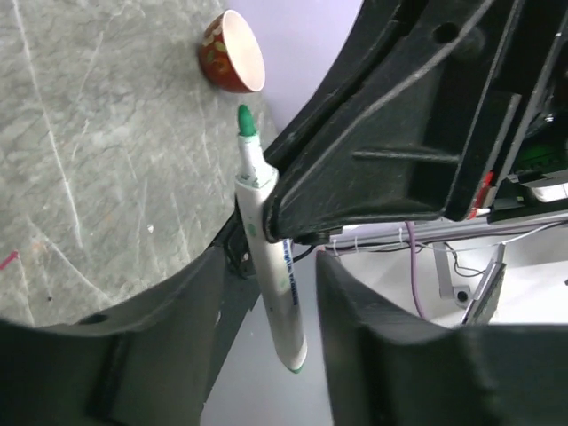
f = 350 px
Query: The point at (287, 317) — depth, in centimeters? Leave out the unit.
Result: 11.8
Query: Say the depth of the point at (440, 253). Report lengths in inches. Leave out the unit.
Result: 32.3
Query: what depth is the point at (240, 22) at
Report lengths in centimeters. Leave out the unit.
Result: 51.6
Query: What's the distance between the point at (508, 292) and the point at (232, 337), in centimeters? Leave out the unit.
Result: 85.3
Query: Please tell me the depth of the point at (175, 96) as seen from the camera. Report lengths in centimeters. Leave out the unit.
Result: 44.5
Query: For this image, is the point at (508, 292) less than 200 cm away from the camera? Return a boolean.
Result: true
